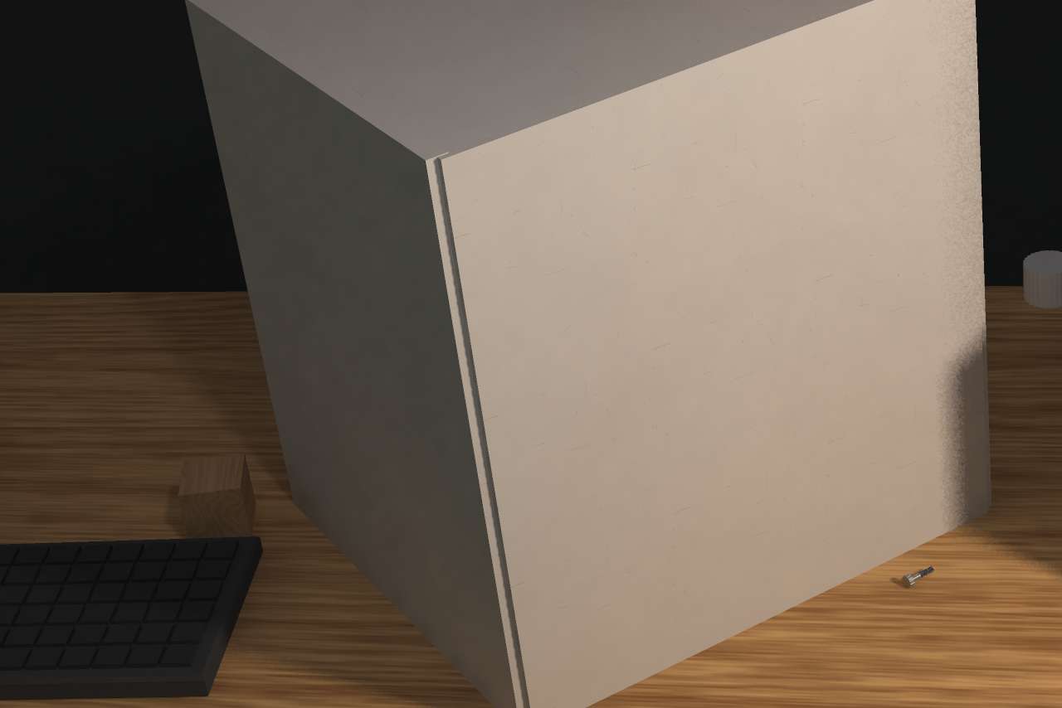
* **the bolt at pixel (911,579) depth estimate:** 124 centimetres
* **farther from lens, the spot at pixel (831,399) or the spot at pixel (219,339):** the spot at pixel (219,339)
* **the spot at pixel (412,501) to the spot at pixel (219,339) dist:** 41 centimetres
* **the spot at pixel (473,572) depth estimate:** 115 centimetres
* **range to the spot at pixel (803,236):** 114 centimetres
* **the spot at pixel (803,236) distance from the bolt at pixel (911,579):** 21 centimetres
* **the spot at pixel (412,501) depth (from camera):** 120 centimetres
* **camera depth of the spot at pixel (504,606):** 114 centimetres
